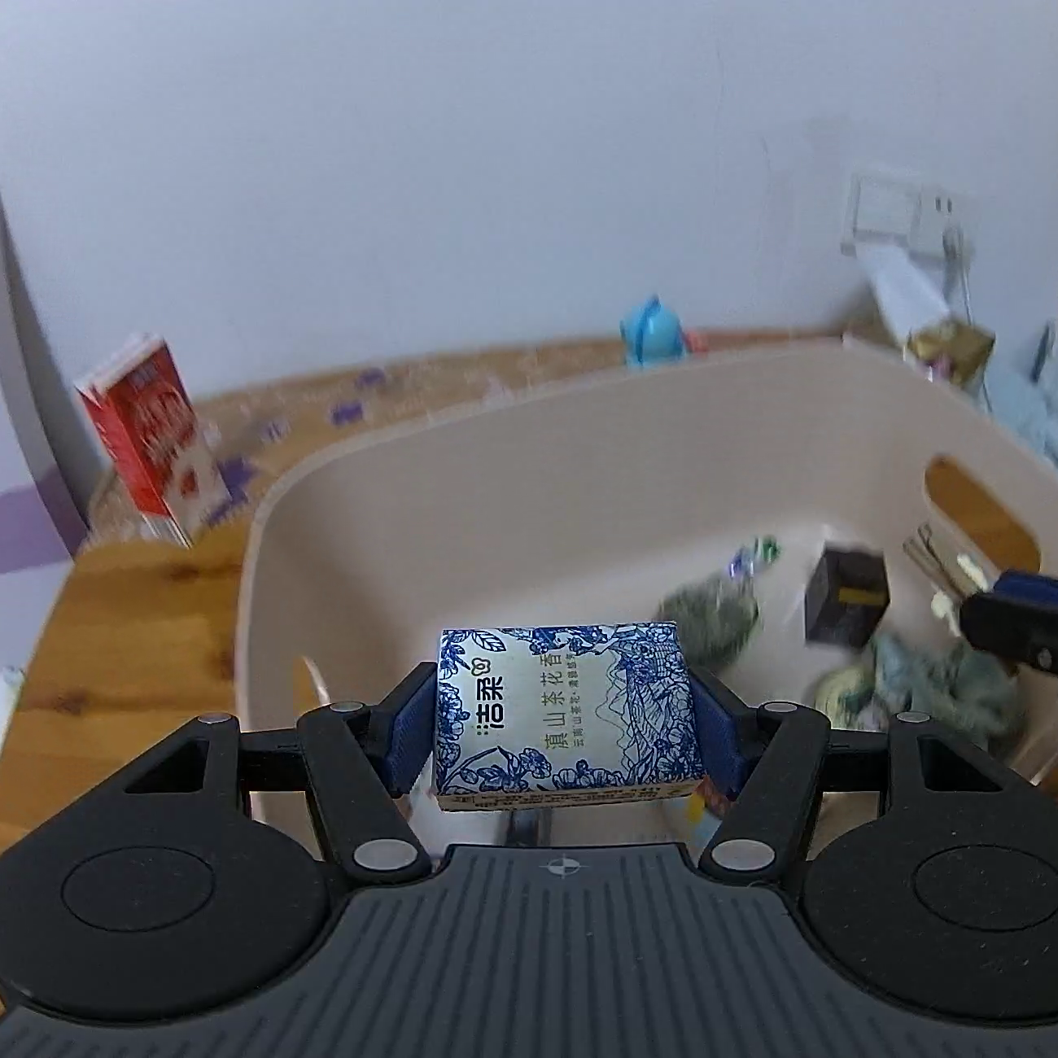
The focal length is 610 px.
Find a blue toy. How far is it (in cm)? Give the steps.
Position in the image: (652, 329)
Endpoints: (623, 341), (681, 323)
Apparent span = √((681 - 623)² + (341 - 323)²) = 61 px
True span ≈ 4.6 cm
Depth = focal length · true span / apparent span = 610 · 4.6 / 61 = 46.0 cm
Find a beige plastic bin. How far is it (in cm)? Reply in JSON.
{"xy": [484, 481], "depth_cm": 25.2}
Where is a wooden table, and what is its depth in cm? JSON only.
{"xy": [152, 627], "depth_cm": 30.8}
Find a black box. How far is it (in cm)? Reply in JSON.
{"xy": [848, 596], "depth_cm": 25.8}
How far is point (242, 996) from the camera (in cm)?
3.6
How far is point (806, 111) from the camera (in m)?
0.404
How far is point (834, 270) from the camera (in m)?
0.516
